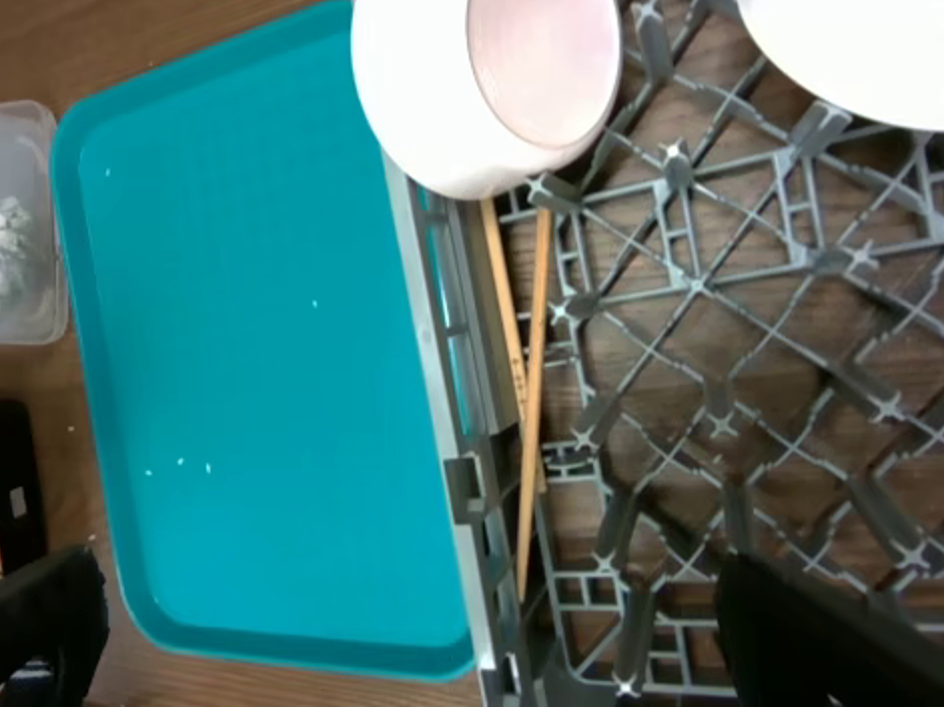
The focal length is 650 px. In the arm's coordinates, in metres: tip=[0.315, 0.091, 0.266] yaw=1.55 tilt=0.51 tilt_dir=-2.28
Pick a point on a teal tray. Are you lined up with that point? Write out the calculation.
Teal tray: at (281, 527)
Going straight down, the gripper lands at: (614, 358)
Offset right in the picture: about -0.214 m
Offset up in the picture: about -0.130 m
Picture right, in the arm's axes = (cos(yaw), sin(yaw)) = (cos(1.55), sin(1.55)) = (0.021, 1.000)
Picture up, in the arm's axes = (-sin(yaw), cos(yaw)) = (-1.000, 0.021)
Move = offset right * picture right + offset up * picture up = -0.214 * (0.021, 1.000) + (-0.130) * (-1.000, 0.021) = (0.126, -0.217) m
Goal = tip + move = (0.315, 0.091) + (0.126, -0.217) = (0.441, -0.126) m
Distance to move = sqrt(0.126^2 + (-0.217)^2) = 0.251 m
Lined up (within 0.02 m)? 0.251 >= 0.02, so no
